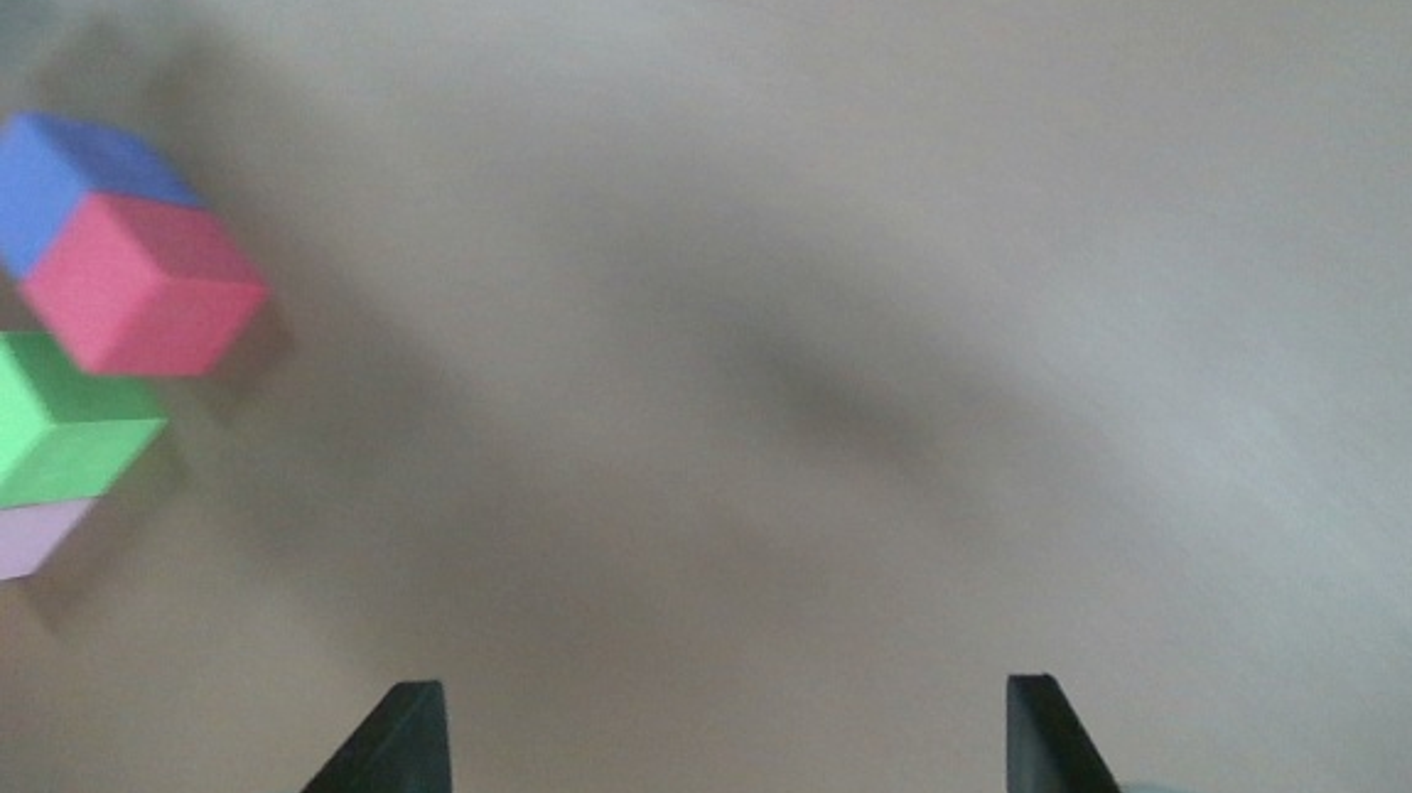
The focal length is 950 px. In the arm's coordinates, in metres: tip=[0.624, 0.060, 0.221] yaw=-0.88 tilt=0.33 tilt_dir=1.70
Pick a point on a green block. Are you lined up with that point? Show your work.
Green block: at (74, 428)
Where the gripper would land: (915, 524)
Gap right in the picture ~ -0.385 m
Gap up in the picture ~ 0.040 m
Picture right, in the arm's axes = (cos(yaw), sin(yaw)) = (cos(-0.88), sin(-0.88)) = (0.637, -0.771)
Picture up, in the arm's axes = (-sin(yaw), cos(yaw)) = (0.771, 0.637)
Move = gap right * picture right + gap up * picture up = -0.385 * (0.637, -0.771) + 0.040 * (0.771, 0.637) = (-0.214, 0.322) m
New position = tip + move = (0.624, 0.060) + (-0.214, 0.322) = (0.410, 0.382) m
Distance to move = sqrt((-0.214)**2 + 0.322**2) = 0.387 m
Lined up (within 0.02 m)? 0.387 >= 0.02, so no
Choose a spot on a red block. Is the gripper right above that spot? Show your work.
Red block: at (143, 290)
Where the gripper would land: (915, 524)
Gap right in the picture ~ -0.326 m
Gap up in the picture ~ 0.101 m
Picture right, in the arm's axes = (cos(yaw), sin(yaw)) = (cos(-0.88), sin(-0.88)) = (0.637, -0.771)
Picture up, in the arm's axes = (-sin(yaw), cos(yaw)) = (0.771, 0.637)
Move = gap right * picture right + gap up * picture up = -0.326 * (0.637, -0.771) + 0.101 * (0.771, 0.637) = (-0.130, 0.316) m
New position = tip + move = (0.624, 0.060) + (-0.130, 0.316) = (0.494, 0.376) m
Distance to move = sqrt((-0.130)**2 + 0.316**2) = 0.342 m
Lined up (within 0.02 m)? 0.342 >= 0.02, so no
